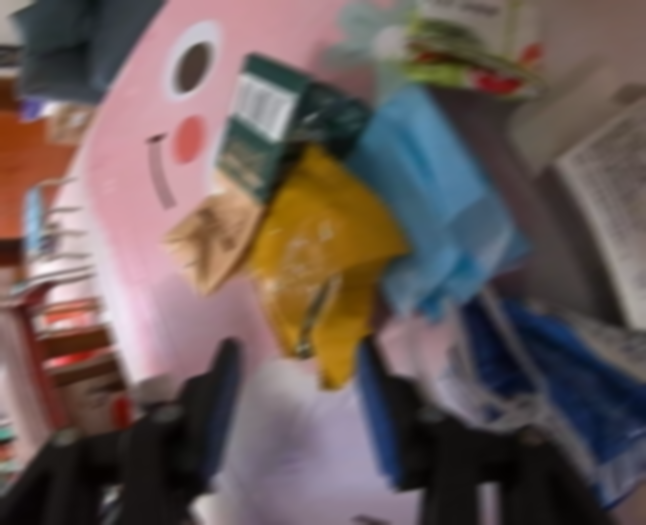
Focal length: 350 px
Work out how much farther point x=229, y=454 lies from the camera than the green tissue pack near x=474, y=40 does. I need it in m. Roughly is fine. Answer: 0.10 metres
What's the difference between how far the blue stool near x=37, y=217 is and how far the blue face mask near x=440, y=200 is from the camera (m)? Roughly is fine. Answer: 0.94 metres
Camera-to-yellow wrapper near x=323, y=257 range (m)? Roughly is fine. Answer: 0.11 metres
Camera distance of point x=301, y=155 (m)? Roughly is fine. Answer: 0.12 metres
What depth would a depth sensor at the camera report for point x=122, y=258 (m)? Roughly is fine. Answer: 0.27 metres
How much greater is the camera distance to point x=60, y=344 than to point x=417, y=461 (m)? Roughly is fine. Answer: 0.81 metres
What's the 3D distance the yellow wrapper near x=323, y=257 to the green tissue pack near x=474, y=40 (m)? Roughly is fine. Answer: 0.11 metres
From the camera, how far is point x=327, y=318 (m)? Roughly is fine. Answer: 0.11 metres
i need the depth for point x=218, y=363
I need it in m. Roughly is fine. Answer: 0.10 metres
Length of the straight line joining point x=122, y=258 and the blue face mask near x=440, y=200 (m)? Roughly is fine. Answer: 0.27 metres
